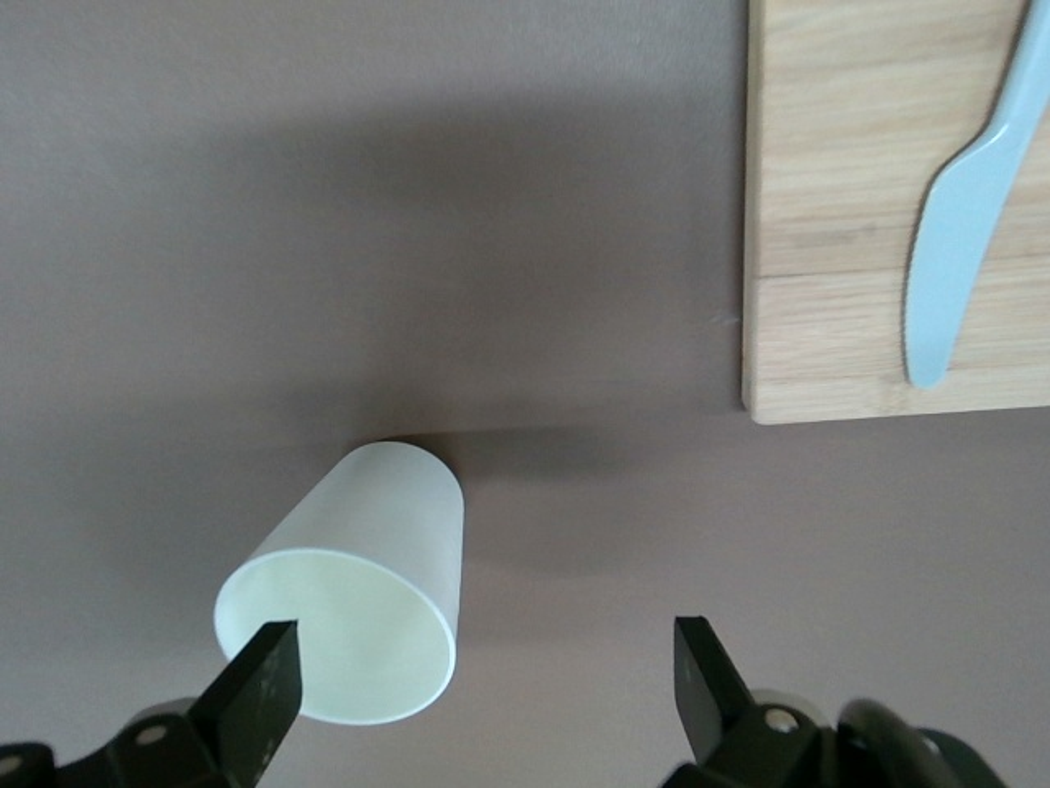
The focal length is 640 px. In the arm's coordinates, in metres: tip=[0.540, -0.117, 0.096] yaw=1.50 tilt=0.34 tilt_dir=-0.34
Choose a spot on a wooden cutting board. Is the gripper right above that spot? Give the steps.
Wooden cutting board: pixel (870, 91)
Going straight down, the gripper lands at: (521, 442)
Gap right in the picture ~ 0.103 m
Gap up in the picture ~ 0.126 m
Picture right, in the arm's axes = (cos(yaw), sin(yaw)) = (cos(1.50), sin(1.50)) = (0.071, 0.997)
Picture up, in the arm's axes = (-sin(yaw), cos(yaw)) = (-0.997, 0.071)
Move = gap right * picture right + gap up * picture up = 0.103 * (0.071, 0.997) + 0.126 * (-0.997, 0.071) = (-0.118, 0.112) m
New position = tip + move = (0.540, -0.117) + (-0.118, 0.112) = (0.422, -0.005) m
Distance to move = sqrt((-0.118)**2 + 0.112**2) = 0.163 m
Lined up (within 0.02 m)? 0.163 >= 0.02, so no
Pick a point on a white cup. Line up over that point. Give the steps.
White cup: pixel (381, 499)
Going straight down, the gripper lands at: (521, 442)
Gap right in the picture ~ -0.042 m
Gap up in the picture ~ 0.002 m
Picture right, in the arm's axes = (cos(yaw), sin(yaw)) = (cos(1.50), sin(1.50)) = (0.071, 0.997)
Picture up, in the arm's axes = (-sin(yaw), cos(yaw)) = (-0.997, 0.071)
Move = gap right * picture right + gap up * picture up = -0.042 * (0.071, 0.997) + 0.002 * (-0.997, 0.071) = (-0.005, -0.042) m
New position = tip + move = (0.540, -0.117) + (-0.005, -0.042) = (0.535, -0.159) m
Distance to move = sqrt((-0.005)**2 + (-0.042)**2) = 0.042 m
Lined up already (within 0.02 m)? 0.042 >= 0.02, so no
